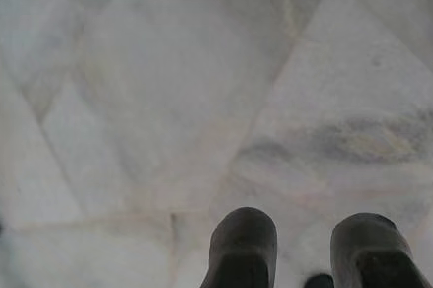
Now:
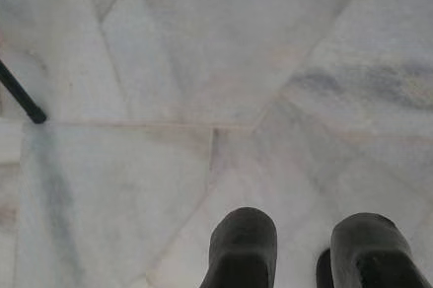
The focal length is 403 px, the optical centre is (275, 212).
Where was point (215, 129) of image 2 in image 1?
[172, 214]
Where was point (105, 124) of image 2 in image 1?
[61, 225]
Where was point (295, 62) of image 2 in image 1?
[240, 135]
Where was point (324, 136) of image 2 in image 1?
[280, 205]
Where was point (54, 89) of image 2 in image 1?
[4, 197]
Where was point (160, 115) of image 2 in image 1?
[114, 208]
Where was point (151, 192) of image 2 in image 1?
[118, 287]
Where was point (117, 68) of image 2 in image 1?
[64, 167]
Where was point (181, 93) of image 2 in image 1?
[132, 182]
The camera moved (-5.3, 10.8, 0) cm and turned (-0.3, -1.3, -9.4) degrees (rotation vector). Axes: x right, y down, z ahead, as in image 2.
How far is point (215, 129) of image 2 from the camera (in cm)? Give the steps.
Same point in image 1: (172, 214)
Lens distortion: small
With the camera's turn undone = (172, 214) rotated by (0.3, 1.3, 9.4) degrees = (183, 196)
Shift in y = 196 − 129 = 67 px
Pixels from centre = 196 − 212 = -16 px
Depth = (focal length × move down − pixels from centre × move ahead) ÷ shift = (403 × 10.8 − (-16) × 0) ÷ 67 = (4352.4 − 0) ÷ 67 = 4352.4 ÷ 67 = 65.0 cm
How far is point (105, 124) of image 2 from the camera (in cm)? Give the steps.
Same point in image 1: (61, 225)
Lens distortion: small
With the camera's turn undone = (61, 225) rotated by (0.3, 1.3, 9.4) degrees = (73, 189)
Shift in y = 189 − 124 = 65 px
Pixels from centre = 189 − 212 = -23 px
Depth = (focal length × move down − pixels from centre × move ahead) ÷ shift = (403 × 10.8 − (-23) × 0) ÷ 65 = (4352.4 − 0) ÷ 65 = 4352.4 ÷ 65 = 67.0 cm
